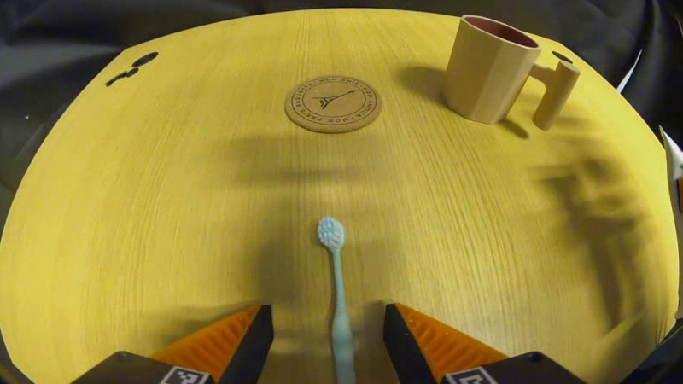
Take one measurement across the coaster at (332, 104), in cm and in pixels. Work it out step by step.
Real span ≈ 9.3 cm
Opposite edges: (285, 104), (380, 104)
Span in the image = 380 − 285 = 95 px
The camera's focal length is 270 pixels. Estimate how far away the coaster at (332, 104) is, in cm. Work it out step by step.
Distance from the camera = focal length × real span / span in the image = 270 × 9.3 / 95 = 26.4 cm
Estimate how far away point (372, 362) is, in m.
0.131
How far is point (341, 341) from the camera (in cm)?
13.3
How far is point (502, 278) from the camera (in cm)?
15.5
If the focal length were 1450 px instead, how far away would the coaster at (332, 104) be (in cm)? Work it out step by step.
Distance from the camera = focal length × real span / span in the image = 1450 × 9.3 / 95 = 141.9 cm
